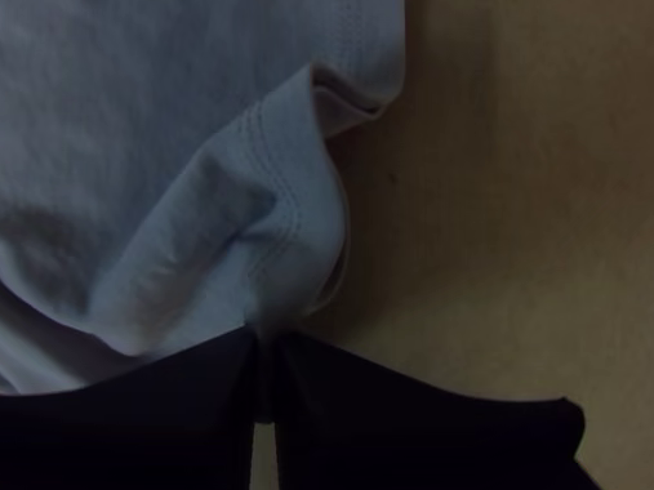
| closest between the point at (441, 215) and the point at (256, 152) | the point at (256, 152) |
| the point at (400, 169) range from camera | 12.4 centimeters |
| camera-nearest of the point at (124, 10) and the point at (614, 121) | the point at (124, 10) |
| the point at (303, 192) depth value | 9.8 centimeters |
